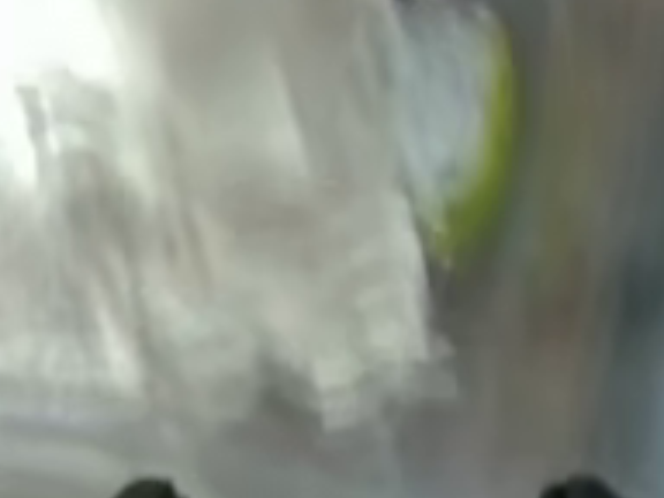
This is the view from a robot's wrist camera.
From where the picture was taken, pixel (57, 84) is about 21.0 cm away.
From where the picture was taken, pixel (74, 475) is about 24.5 cm away.
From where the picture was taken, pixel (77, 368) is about 23.5 cm away.
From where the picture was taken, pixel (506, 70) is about 26.4 cm away.
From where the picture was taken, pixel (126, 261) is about 22.0 cm away.
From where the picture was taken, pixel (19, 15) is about 20.4 cm away.
